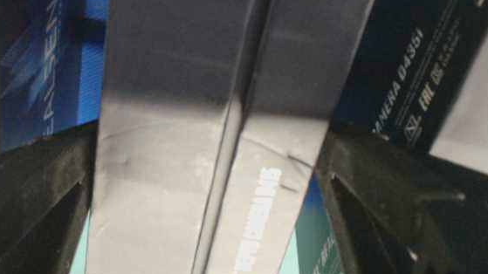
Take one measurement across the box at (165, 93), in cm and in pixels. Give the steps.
Real size: about 3.2 cm
Edges: (103, 88), (241, 100)
Size in pixels = sqrt((241 - 103)^2 + (100 - 88)^2) = 139 px
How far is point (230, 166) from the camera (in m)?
0.140
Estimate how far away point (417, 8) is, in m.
0.154
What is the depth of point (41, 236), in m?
0.127
